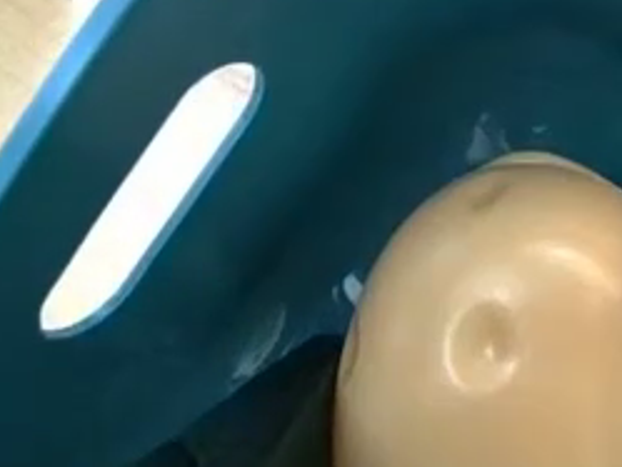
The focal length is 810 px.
**Is the point at (x=283, y=425) at less than 0.2 m from the camera? Reply YES or NO.**
YES

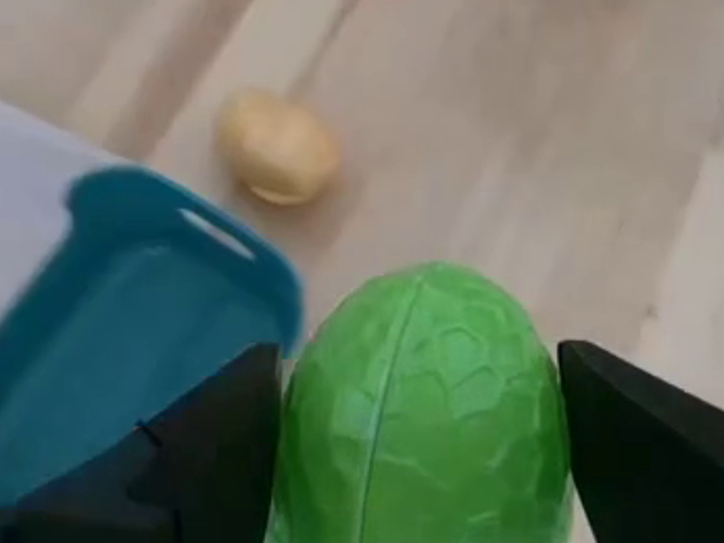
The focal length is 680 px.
**Is the point at (x=88, y=404) at less than 0.1 m from the camera? Reply YES or NO.**
NO

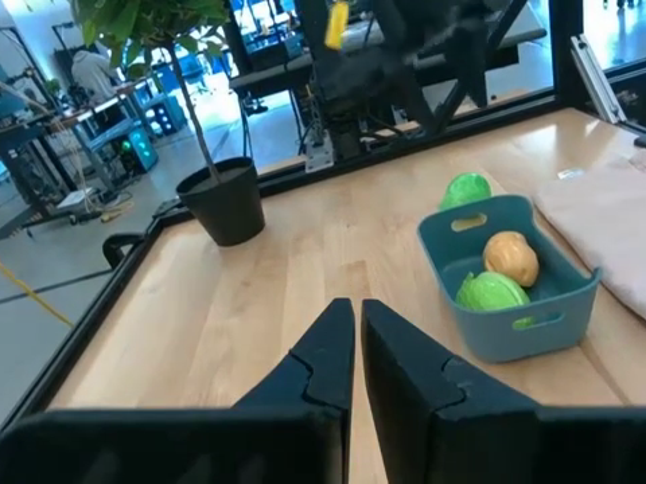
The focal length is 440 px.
**Is the point at (x=382, y=227) at less than 0.9 m from the camera? Reply YES or NO.**
YES

